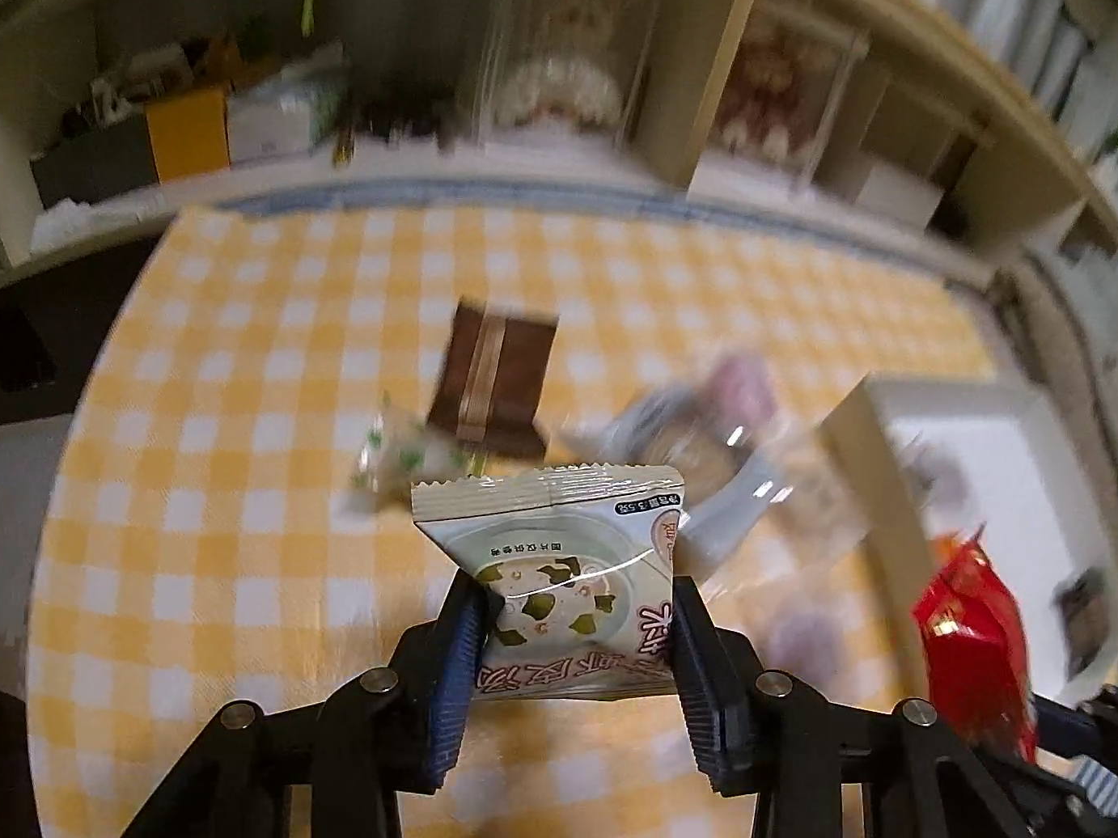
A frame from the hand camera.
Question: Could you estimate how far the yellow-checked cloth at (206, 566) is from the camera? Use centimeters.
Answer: Roughly 17.2 centimeters.

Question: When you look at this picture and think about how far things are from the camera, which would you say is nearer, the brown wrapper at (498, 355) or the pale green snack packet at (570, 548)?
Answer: The pale green snack packet.

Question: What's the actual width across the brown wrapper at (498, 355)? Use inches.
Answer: Roughly 2.0 inches.

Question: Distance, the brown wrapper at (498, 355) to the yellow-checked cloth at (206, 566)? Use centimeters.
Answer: Roughly 17.1 centimeters.

